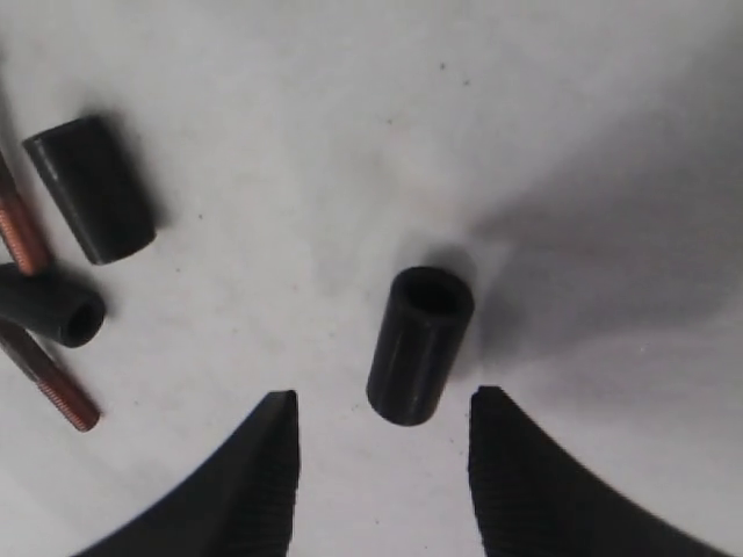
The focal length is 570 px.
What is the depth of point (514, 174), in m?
0.108
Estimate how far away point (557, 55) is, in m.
0.096
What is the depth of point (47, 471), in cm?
27.1
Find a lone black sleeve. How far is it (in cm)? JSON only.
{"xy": [420, 346], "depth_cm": 11.9}
